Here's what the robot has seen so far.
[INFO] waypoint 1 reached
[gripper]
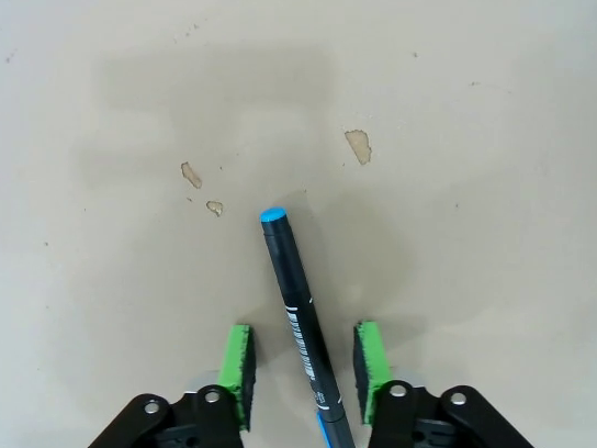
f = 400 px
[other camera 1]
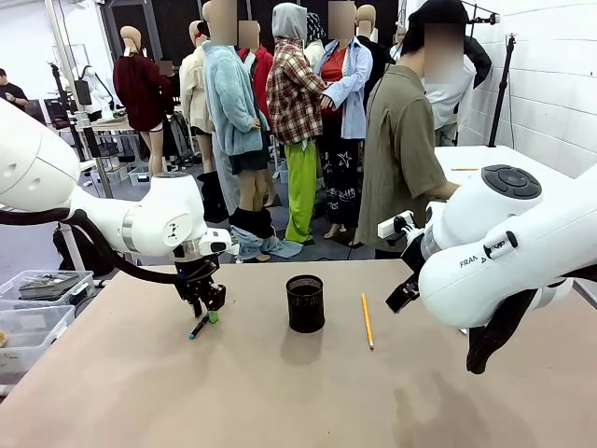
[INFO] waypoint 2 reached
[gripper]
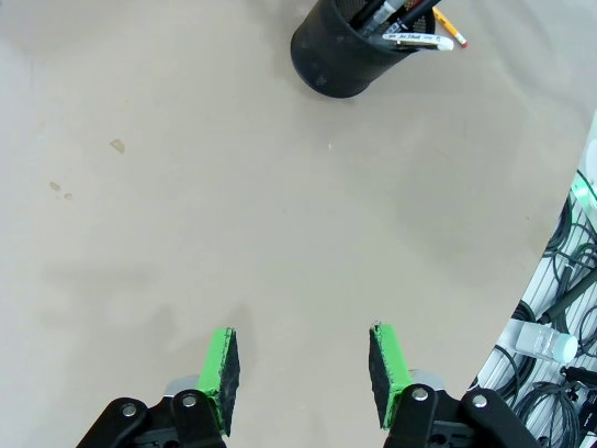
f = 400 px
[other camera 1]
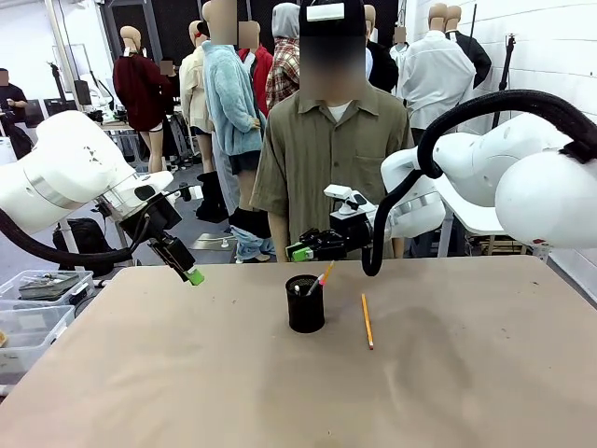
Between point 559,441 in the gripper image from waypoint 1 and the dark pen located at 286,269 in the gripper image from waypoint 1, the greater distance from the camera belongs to point 559,441 in the gripper image from waypoint 1.
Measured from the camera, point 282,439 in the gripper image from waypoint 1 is 0.17 meters away.
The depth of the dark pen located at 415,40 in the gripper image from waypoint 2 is 0.23 meters.
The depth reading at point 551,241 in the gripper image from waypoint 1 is 0.14 meters.
